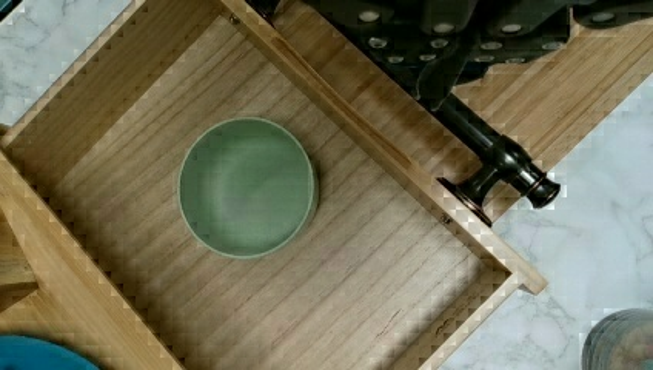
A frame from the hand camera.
The drawer at column 370, row 307 lies at roughly 39.8 cm from the camera.
The straight-line distance between the green bowl at column 247, row 185 and the drawer at column 370, row 307 is 14.9 cm.
Along the depth axis, point column 79, row 51 lies beyond point column 396, row 301 by 7.3 cm.
Looking through the camera, point column 207, row 136 is about 37.8 cm away.
The distance between the lens and point column 242, row 347 is 40.8 cm.
The estimated depth of the green bowl at column 247, row 185 from the camera is 41.7 cm.
From the look of it, point column 270, row 39 is 34.9 cm from the camera.
